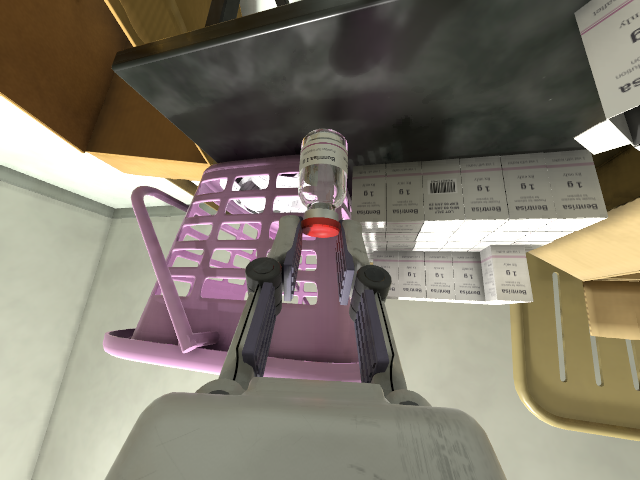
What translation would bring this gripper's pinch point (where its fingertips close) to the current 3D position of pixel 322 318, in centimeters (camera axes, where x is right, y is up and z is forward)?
(0.3, -5.6, 5.5)

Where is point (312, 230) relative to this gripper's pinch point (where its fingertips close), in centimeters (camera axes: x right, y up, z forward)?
(-0.4, 1.1, -0.1)

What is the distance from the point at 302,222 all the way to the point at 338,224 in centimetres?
2.0

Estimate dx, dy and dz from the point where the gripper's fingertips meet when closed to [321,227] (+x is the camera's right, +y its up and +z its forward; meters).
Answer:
(0.001, 0.012, -0.007)

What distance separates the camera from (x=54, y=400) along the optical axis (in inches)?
58.31

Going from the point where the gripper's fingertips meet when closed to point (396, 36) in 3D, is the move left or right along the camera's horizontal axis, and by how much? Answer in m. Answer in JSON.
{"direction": "right", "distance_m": 0.046}

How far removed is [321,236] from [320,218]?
20mm

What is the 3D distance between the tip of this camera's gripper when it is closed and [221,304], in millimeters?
122

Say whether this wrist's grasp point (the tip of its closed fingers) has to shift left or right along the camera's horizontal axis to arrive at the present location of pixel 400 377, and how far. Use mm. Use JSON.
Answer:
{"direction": "right", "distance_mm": 26}

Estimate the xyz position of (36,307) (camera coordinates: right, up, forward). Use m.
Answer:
(-1.640, -0.390, 1.408)

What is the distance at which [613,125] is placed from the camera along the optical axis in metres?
0.113

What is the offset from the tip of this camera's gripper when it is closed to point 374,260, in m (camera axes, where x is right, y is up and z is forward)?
(0.084, -0.026, 0.235)

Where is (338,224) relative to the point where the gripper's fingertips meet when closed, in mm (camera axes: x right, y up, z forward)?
(11, 14, -3)

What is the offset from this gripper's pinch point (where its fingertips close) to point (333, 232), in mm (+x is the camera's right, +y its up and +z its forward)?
(8, 9, 1)

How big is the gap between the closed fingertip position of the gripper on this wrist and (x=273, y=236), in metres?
0.374

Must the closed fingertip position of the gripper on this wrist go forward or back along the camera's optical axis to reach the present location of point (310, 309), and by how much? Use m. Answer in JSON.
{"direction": "forward", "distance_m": 0.056}

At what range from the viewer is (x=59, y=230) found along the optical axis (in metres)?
1.510

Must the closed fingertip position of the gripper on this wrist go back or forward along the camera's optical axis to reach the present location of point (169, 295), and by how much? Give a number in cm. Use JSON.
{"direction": "forward", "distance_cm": 4.6}

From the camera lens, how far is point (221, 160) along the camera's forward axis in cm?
28.4

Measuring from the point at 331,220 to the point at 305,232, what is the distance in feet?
0.061
